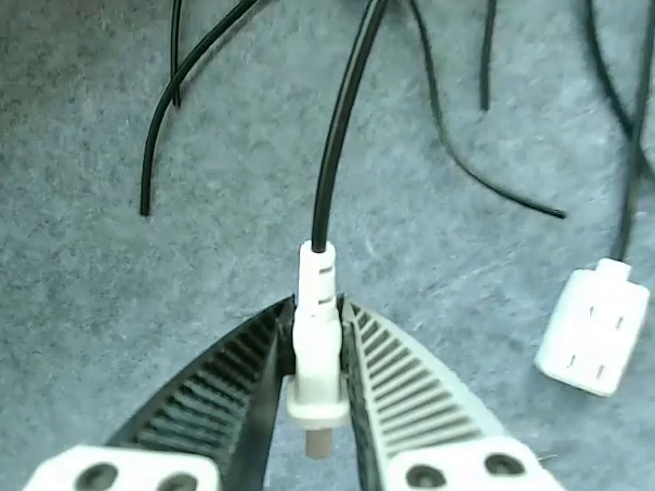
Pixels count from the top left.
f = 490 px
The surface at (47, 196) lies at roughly 25.6 cm from the camera.
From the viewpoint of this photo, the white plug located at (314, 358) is 11.7 cm away.
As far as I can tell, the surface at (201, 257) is 24.7 cm from the camera.
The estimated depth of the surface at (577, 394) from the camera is 22.8 cm.
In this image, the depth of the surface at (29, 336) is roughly 26.0 cm.
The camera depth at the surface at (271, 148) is 24.1 cm.
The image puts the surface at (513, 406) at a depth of 23.1 cm.
